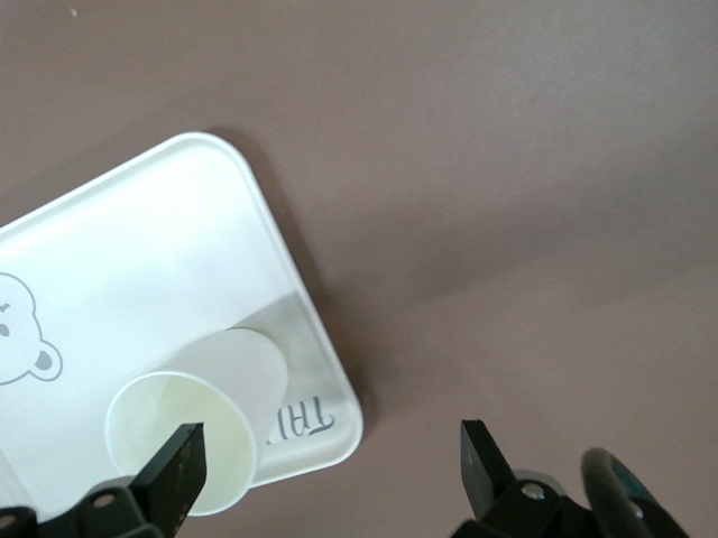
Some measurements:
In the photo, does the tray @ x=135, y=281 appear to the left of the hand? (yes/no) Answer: Yes.
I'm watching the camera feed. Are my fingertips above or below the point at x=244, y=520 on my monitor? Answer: Above.
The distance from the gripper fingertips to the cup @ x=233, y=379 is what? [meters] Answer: 0.071 meters.
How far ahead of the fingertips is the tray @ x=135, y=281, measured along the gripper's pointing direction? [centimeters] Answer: 12.0 centimeters.
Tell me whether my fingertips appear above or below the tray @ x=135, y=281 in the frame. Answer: Below.
